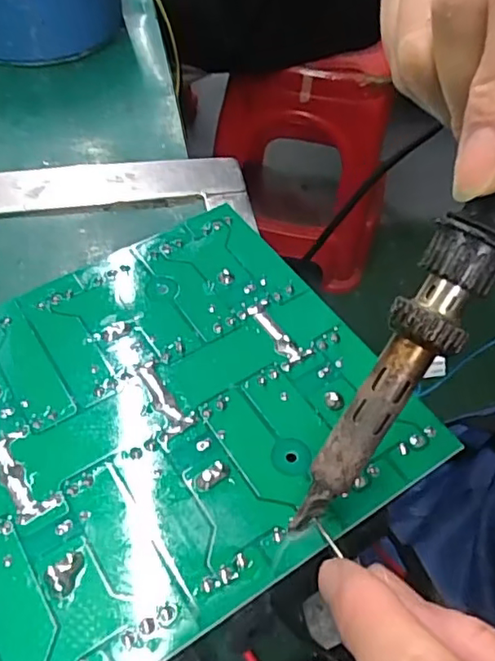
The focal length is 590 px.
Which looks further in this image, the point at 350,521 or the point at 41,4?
the point at 41,4

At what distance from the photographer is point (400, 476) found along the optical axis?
0.564 feet

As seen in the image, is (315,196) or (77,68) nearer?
(77,68)

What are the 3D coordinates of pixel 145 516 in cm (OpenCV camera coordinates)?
(-2.9, 5.2, 16.4)

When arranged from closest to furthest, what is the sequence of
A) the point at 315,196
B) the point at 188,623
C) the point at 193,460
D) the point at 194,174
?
the point at 188,623, the point at 193,460, the point at 194,174, the point at 315,196

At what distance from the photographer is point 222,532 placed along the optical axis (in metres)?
0.162

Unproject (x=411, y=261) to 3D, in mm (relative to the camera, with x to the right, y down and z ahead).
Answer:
(364, -153, 1330)

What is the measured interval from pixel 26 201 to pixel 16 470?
0.186 meters

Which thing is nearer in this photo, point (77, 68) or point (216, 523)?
point (216, 523)

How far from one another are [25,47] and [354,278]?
3.266ft

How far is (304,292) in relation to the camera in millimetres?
212

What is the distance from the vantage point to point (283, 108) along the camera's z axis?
1.093m

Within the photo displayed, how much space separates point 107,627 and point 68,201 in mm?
229

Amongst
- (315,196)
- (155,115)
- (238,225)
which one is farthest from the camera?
(315,196)

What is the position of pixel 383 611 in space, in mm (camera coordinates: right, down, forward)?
(29, 60, 127)

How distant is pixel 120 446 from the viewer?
175 mm

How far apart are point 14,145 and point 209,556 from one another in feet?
0.911

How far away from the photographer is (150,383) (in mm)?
188

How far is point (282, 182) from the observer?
1.621 m

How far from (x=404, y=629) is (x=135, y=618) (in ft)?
0.220

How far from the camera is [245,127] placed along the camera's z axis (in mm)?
1177

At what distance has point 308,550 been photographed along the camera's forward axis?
6.27 inches

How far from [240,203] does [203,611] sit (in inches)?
8.83
